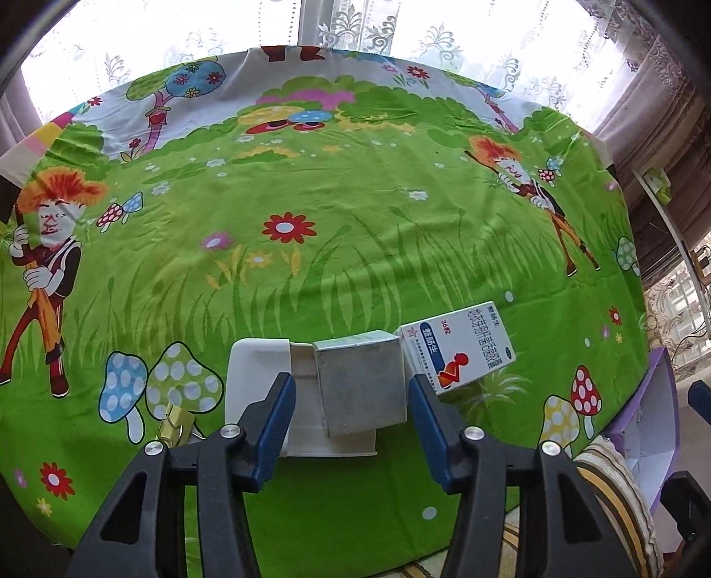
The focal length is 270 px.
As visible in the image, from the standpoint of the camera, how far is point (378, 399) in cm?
12.2

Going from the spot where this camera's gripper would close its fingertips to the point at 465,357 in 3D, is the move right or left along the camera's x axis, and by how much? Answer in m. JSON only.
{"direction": "right", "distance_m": 0.062}

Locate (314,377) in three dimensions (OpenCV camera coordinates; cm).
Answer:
(-1.9, 3.6, 14.0)

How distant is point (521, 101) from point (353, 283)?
542 mm

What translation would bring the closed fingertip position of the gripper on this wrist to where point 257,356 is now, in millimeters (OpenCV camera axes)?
(-48, -9, 5)

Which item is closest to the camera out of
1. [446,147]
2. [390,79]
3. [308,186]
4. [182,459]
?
[182,459]

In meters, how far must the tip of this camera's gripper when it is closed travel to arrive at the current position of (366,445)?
0.040

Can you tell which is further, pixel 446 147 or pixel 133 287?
pixel 446 147

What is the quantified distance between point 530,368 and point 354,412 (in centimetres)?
15.6

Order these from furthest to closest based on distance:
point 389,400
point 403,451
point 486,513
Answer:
point 403,451 > point 389,400 > point 486,513

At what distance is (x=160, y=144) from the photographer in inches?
9.55

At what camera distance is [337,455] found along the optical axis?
0.425 ft

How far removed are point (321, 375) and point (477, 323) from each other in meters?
0.092

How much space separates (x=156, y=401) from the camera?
135 mm

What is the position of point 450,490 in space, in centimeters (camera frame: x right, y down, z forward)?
(2.9, 5.4, 6.4)

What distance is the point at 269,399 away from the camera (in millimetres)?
98

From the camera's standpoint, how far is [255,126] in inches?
10.55

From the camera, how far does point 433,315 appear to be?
18.9cm

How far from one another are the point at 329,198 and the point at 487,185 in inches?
7.65

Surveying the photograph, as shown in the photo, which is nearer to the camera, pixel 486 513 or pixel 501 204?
pixel 486 513

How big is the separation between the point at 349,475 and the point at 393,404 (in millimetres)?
57

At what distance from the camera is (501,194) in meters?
0.274

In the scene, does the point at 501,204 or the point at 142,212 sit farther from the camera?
the point at 501,204

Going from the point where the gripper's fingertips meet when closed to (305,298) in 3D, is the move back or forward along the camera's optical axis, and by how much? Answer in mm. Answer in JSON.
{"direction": "forward", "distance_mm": 50}

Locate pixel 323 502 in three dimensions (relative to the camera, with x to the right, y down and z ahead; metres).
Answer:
(-0.015, 0.112, 0.128)

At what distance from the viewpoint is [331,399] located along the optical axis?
118 mm

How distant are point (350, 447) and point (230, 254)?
0.153m
